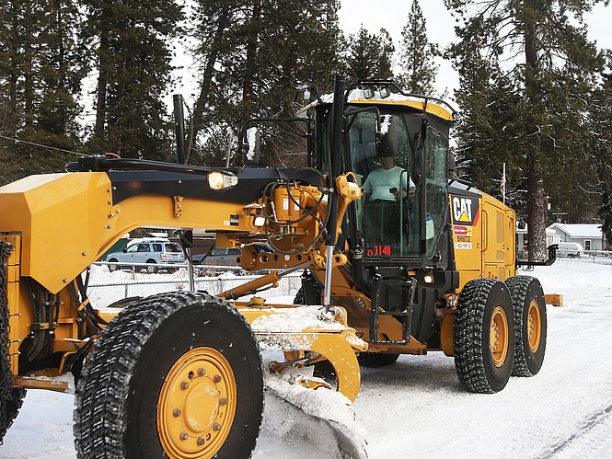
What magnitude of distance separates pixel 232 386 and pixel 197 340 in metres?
0.38

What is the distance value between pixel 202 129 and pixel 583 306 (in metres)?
17.8

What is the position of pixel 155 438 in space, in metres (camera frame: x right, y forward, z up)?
(-0.69, 3.27, -0.97)

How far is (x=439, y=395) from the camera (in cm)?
666

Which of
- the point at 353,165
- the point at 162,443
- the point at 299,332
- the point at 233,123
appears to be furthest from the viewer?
the point at 233,123

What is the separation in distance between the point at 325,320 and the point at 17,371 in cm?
208

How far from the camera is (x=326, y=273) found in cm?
540

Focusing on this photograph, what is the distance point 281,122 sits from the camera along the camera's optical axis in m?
6.52

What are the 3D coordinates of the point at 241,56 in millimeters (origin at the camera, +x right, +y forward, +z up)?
(-2593, 29058, 7065)

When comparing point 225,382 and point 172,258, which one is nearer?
point 225,382

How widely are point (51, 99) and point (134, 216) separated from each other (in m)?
27.6

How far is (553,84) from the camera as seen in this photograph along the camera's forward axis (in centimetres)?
2606

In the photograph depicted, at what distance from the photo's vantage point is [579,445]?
4.88 metres

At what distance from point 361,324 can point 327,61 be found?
938 inches

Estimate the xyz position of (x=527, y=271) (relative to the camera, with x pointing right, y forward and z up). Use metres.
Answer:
(9.63, 29.57, -1.83)

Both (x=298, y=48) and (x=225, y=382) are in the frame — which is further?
(x=298, y=48)

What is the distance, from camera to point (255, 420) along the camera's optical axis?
12.5 feet

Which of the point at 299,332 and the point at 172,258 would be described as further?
the point at 172,258

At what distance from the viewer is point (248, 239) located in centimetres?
516

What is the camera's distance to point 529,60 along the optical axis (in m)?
27.9

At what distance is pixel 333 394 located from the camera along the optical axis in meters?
4.46

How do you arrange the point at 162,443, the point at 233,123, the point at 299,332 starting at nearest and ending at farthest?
1. the point at 162,443
2. the point at 299,332
3. the point at 233,123

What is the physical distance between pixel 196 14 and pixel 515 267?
961 inches
